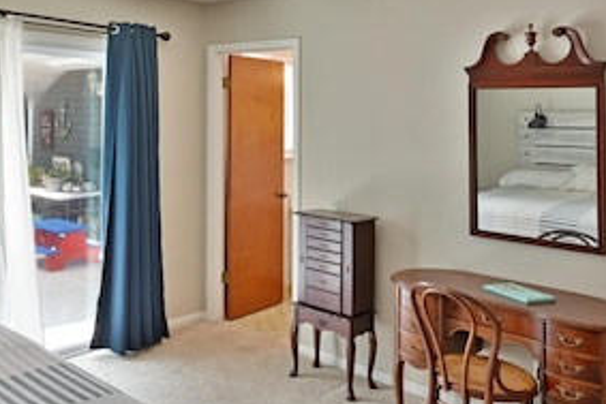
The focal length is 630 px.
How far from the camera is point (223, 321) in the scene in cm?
486

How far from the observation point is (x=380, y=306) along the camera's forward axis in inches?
159

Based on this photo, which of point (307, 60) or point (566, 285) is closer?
point (566, 285)

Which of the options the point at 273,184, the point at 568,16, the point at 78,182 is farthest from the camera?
the point at 273,184

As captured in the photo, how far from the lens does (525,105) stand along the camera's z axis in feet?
11.4

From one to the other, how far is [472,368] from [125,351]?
214 centimetres

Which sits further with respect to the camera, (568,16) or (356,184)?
(356,184)

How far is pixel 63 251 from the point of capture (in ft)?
13.0

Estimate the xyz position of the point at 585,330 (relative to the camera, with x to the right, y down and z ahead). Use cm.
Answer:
(111, 49, 296)

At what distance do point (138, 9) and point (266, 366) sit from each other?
2.48 metres

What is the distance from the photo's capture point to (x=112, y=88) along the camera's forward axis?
385 centimetres

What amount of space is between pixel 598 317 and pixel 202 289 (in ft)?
8.86

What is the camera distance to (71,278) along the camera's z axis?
4035 mm

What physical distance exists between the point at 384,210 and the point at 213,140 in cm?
142

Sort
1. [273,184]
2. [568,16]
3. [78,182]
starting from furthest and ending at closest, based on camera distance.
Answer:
[273,184] → [78,182] → [568,16]

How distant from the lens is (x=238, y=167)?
484cm

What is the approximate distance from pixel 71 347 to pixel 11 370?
2.14 metres

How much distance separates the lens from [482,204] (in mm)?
3643

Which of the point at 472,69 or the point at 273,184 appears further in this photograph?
the point at 273,184

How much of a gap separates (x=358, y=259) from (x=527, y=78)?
1.35 metres

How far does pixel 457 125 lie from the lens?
3.67m

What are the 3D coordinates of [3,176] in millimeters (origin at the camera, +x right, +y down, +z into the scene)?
(-1688, -132, 3299)

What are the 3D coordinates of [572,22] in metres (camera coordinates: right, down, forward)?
(1.29, -0.91, 3.29)
